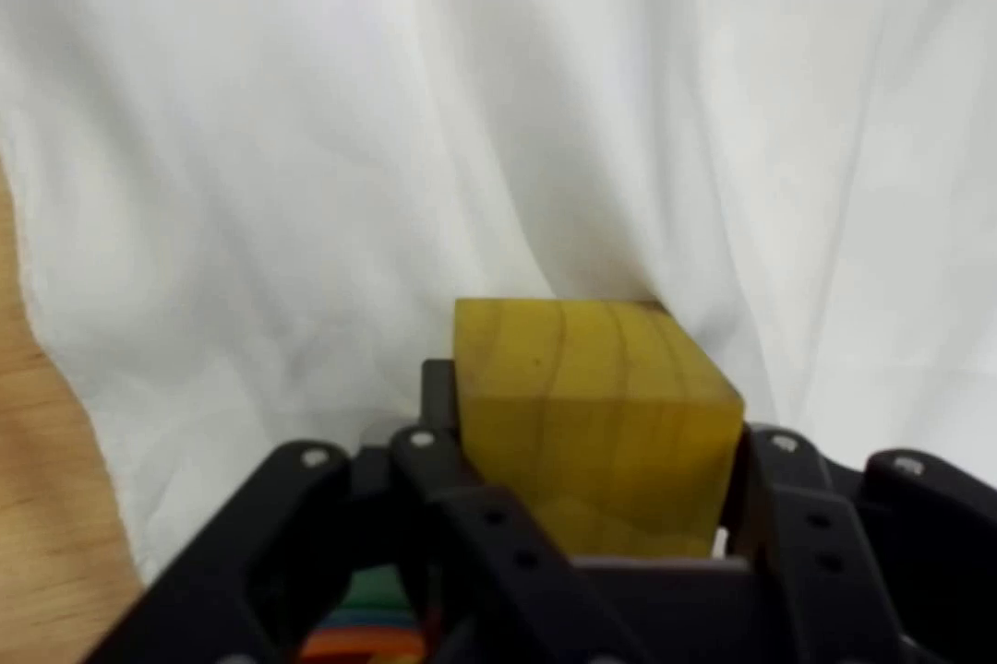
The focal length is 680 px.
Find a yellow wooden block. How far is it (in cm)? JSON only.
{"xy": [587, 443], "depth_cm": 13.0}
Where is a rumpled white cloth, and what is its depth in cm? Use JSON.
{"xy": [220, 231], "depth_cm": 17.7}
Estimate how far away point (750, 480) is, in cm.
11.9
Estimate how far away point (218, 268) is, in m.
0.179
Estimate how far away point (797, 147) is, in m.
0.202
